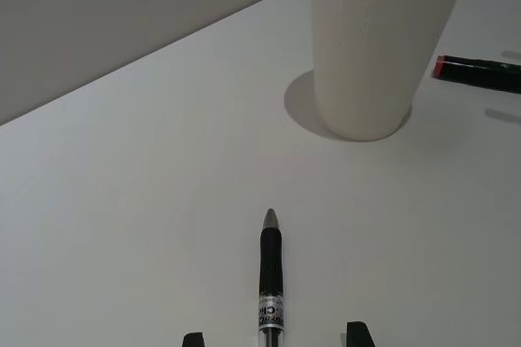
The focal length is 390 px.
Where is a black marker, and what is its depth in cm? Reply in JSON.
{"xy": [506, 77], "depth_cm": 28.3}
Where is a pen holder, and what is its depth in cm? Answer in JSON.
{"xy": [369, 63], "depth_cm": 21.5}
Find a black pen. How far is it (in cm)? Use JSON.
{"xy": [272, 281], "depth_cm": 19.5}
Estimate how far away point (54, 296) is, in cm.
20.1
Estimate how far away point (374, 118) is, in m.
0.249
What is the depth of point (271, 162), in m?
0.258
